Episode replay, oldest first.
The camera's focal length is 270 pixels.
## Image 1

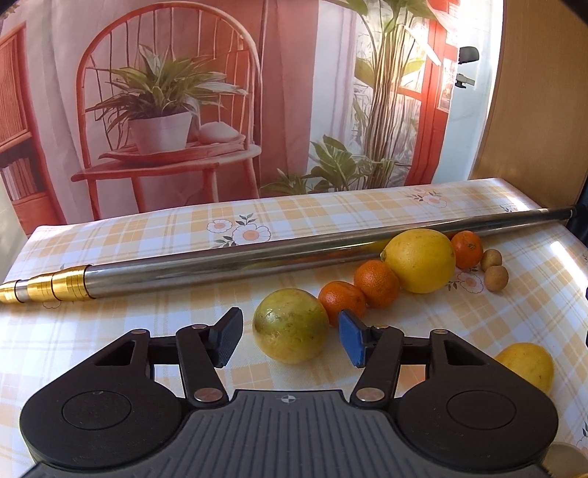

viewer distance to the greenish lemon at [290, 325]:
6.0 inches
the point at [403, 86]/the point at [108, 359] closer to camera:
the point at [108, 359]
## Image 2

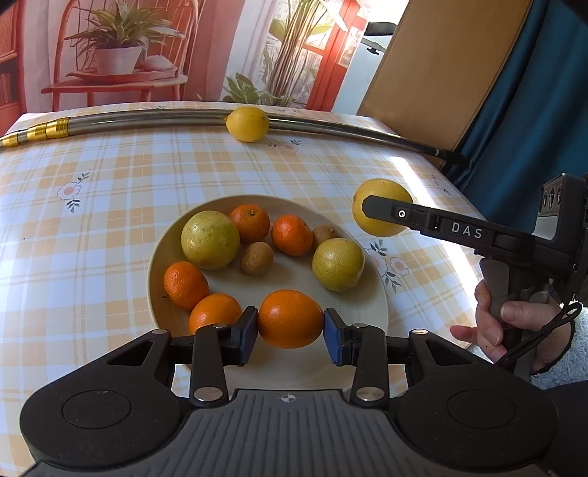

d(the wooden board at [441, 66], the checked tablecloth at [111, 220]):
32.6 inches
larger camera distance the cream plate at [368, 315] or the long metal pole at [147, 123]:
the long metal pole
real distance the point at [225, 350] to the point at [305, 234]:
6.4 inches
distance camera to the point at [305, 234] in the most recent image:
9.7 inches
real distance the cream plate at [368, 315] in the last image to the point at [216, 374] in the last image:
7.3 inches
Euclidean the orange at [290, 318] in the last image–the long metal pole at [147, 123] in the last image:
14.5 inches
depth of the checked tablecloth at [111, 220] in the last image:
9.0 inches
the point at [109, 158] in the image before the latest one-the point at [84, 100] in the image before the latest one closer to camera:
the point at [84, 100] in the image before the latest one
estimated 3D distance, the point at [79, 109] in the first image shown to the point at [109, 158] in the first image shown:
5.7 inches
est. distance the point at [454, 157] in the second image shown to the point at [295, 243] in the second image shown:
27.4 inches
